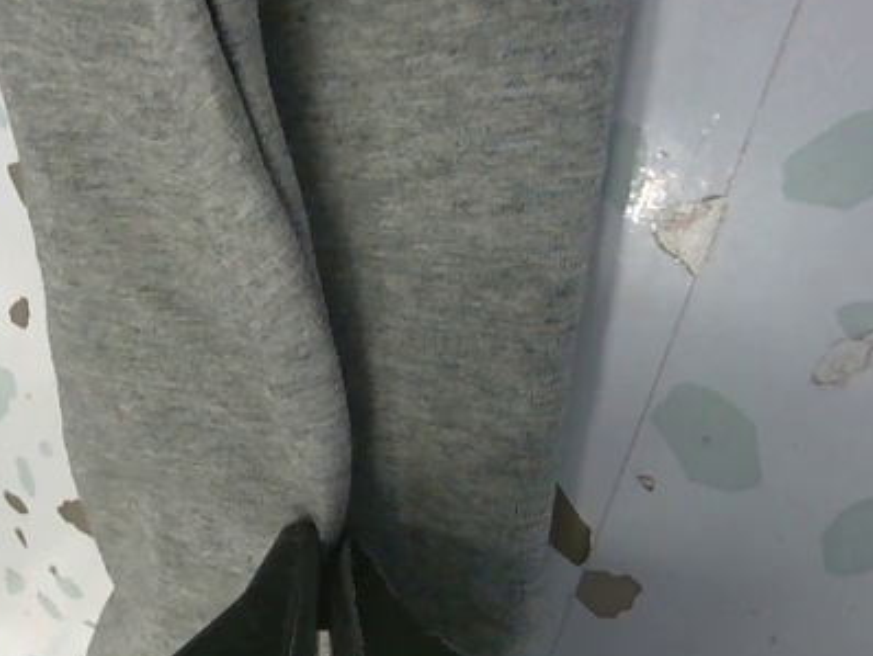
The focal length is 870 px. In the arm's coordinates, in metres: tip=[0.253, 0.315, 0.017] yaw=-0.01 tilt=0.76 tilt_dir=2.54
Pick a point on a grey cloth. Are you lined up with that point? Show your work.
Grey cloth: pixel (435, 53)
Going straight down, the gripper lands at: (351, 524)
Gap right in the image ≈ 0.016 m
Gap up in the image ≈ 0.078 m
Image right, in the arm's axes = (cos(yaw), sin(yaw)) = (cos(-0.01), sin(-0.01)) = (1.000, -0.010)
Image up, in the arm's axes = (-sin(yaw), cos(yaw)) = (0.010, 1.000)
Move = gap right * image right + gap up * image up = 0.016 * (1.000, -0.010) + 0.078 * (0.010, 1.000) = (0.017, 0.078) m
New position = tip + move = (0.253, 0.315) + (0.017, 0.078) = (0.270, 0.393) m
Distance to move = sqrt(0.017^2 + 0.078^2) = 0.080 m
Lined up (within 0.02 m)? 0.080 >= 0.02, so no
